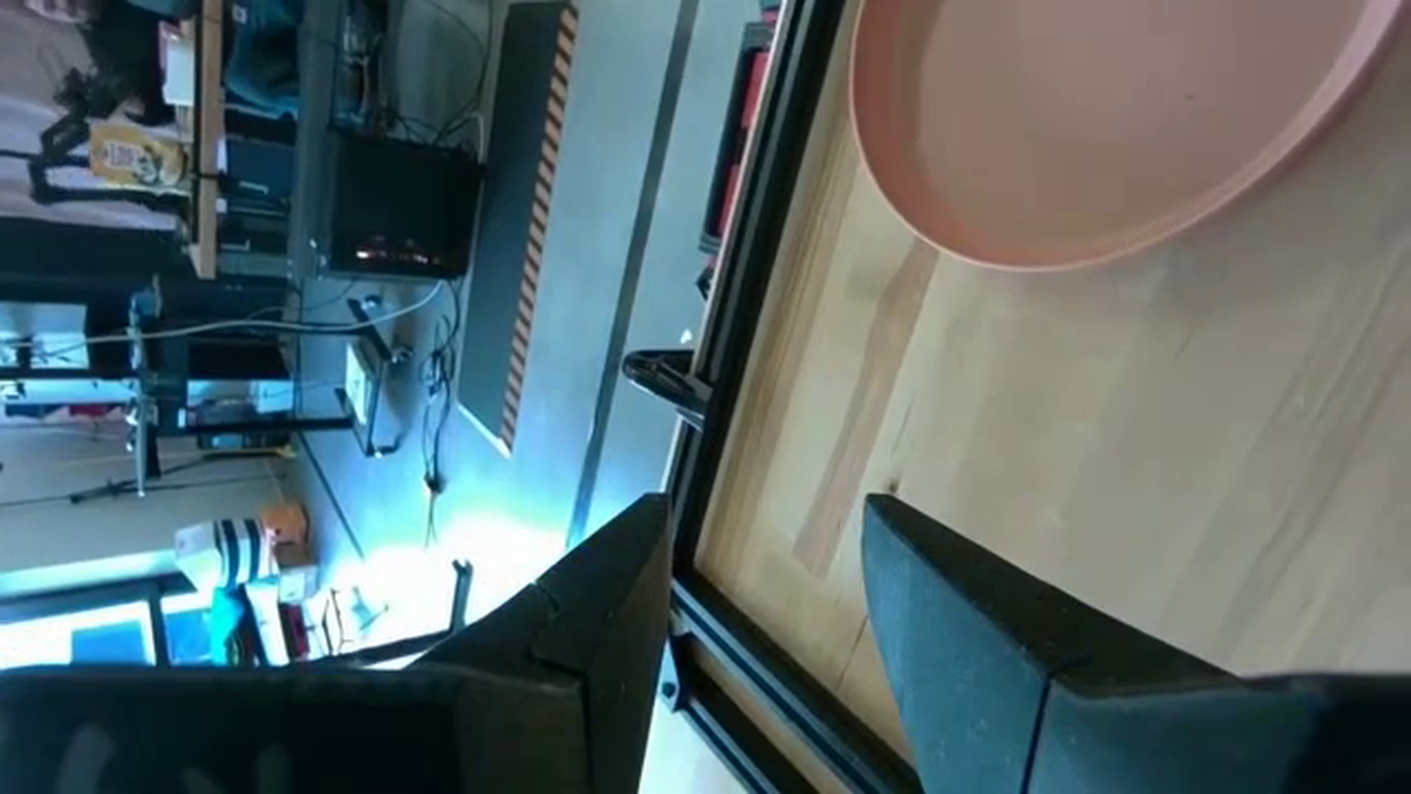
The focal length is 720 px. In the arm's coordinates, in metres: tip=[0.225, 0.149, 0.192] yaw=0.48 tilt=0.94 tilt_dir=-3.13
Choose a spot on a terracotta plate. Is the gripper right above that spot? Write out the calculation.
Terracotta plate: pixel (1070, 122)
Going straight down, the gripper lands at: (1209, 469)
Error right in the picture ~ -0.041 m
Error up in the picture ~ 0.131 m
Picture right, in the arm's axes = (cos(yaw), sin(yaw)) = (cos(0.48), sin(0.48)) = (0.887, 0.462)
Picture up, in the arm's axes = (-sin(yaw), cos(yaw)) = (-0.462, 0.887)
Move = error right * picture right + error up * picture up = -0.041 * (0.887, 0.462) + 0.131 * (-0.462, 0.887) = (-0.097, 0.097) m
Target = tip + move = (0.225, 0.149) + (-0.097, 0.097) = (0.128, 0.246) m
Length of the move = sqrt((-0.097)**2 + 0.097**2) = 0.137 m
Lined up (within 0.02 m)? 0.137 >= 0.02, so no
